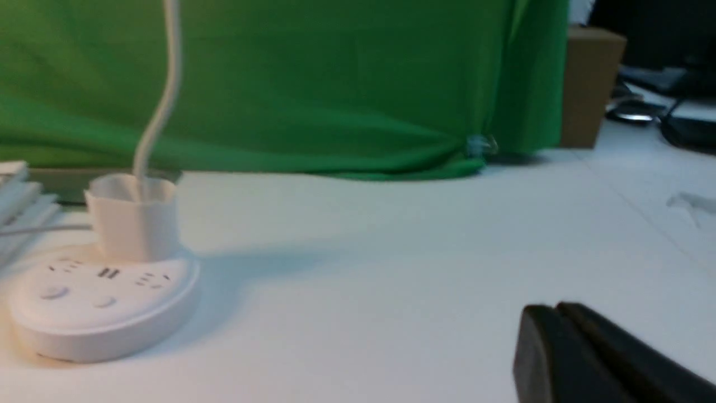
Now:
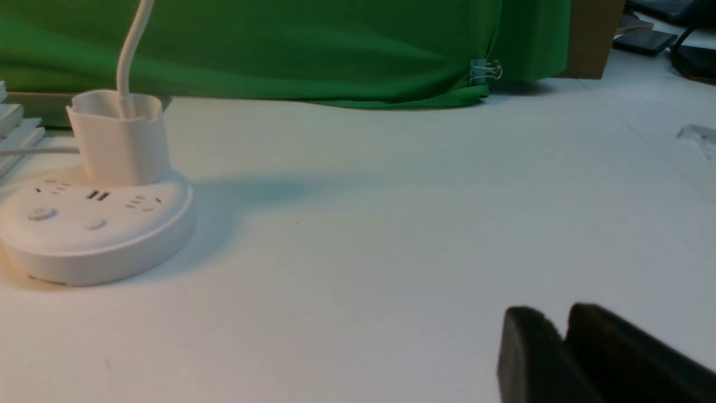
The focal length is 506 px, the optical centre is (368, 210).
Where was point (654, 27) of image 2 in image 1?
[645, 98]
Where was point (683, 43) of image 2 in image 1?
[674, 114]
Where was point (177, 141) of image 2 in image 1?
[186, 215]
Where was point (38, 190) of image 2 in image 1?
[51, 268]
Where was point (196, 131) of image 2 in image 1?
[205, 205]
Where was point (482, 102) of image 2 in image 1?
[479, 173]
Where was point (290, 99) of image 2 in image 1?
[295, 173]
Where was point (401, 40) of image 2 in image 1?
[400, 117]
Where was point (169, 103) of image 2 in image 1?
[180, 177]
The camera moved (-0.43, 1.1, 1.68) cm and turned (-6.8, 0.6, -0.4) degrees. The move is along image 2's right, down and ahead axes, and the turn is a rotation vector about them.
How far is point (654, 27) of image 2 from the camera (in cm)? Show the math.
In image 1: (645, 98)
Lens distortion: small
With the camera's turn undone = (645, 98) rotated by (6.8, -0.6, 0.4) degrees = (648, 36)
Disparity in y = 36 − 27 = 9 px, too small to triangulate
Depth ≈ 97.9 cm
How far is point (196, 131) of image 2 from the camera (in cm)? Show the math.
In image 1: (205, 205)
Lens distortion: small
With the camera's turn undone = (205, 205) rotated by (6.8, -0.6, 0.4) degrees = (198, 143)
Disparity in y = 143 − 131 = 12 px
Pixels from centre = 143 − 210 = -67 px
Depth = (focal length × move down − pixels from centre × move ahead) ÷ disparity = (506 × 1.1 − (-67) × 1.68) ÷ 12 = (556.6 − (-112.56)) ÷ 12 = 669.16 ÷ 12 = 55.8 cm
